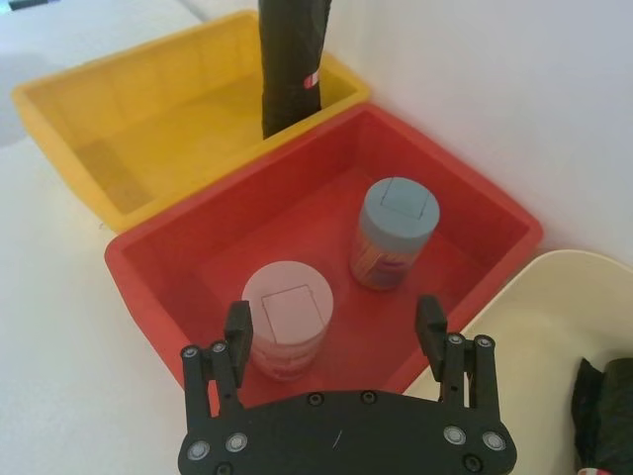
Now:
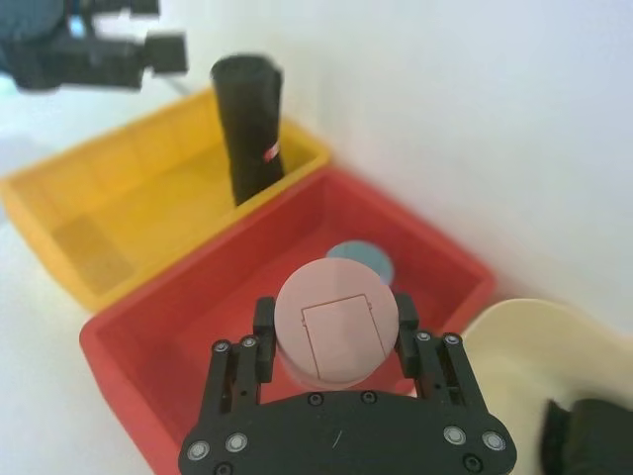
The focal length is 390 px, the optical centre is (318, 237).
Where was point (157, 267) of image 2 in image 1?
[187, 190]
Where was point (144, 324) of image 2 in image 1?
[170, 249]
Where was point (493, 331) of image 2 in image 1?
[534, 283]
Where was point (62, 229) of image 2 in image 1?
[82, 148]
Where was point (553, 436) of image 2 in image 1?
[585, 394]
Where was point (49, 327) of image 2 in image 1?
[66, 249]
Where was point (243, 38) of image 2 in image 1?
out of view
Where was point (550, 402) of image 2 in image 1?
[583, 362]
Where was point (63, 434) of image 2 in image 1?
[82, 357]
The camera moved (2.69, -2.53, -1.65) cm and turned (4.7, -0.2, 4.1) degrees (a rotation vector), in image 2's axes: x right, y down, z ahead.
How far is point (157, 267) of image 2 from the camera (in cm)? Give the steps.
Same point in image 1: (187, 190)
Lens distortion: small
Corrected for the turn = (187, 190) rotated by (-4.7, 0.2, -4.1) degrees = (187, 232)
Parallax in y = 232 - 267 = -35 px
Pixels from centre = 232 - 237 = -5 px
Depth = (focal length * move down - pixels from centre * move ahead) / parallax = (390 * (-2.53) - (-5) * (-1.65)) / (-35) = (-986.7 - 8.25) / (-35) = -994.95 / (-35) = 28.4 cm
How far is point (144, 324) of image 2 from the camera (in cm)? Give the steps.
Same point in image 1: (170, 249)
Lens distortion: small
Corrected for the turn = (170, 249) rotated by (-4.7, 0.2, -4.1) degrees = (173, 292)
Parallax in y = 292 - 324 = -32 px
Pixels from centre = 292 - 237 = 55 px
Depth = (focal length * move down - pixels from centre * move ahead) / parallax = (390 * (-2.53) - 55 * (-1.65)) / (-32) = (-986.7 - (-90.75)) / (-32) = -895.95 / (-32) = 28.0 cm
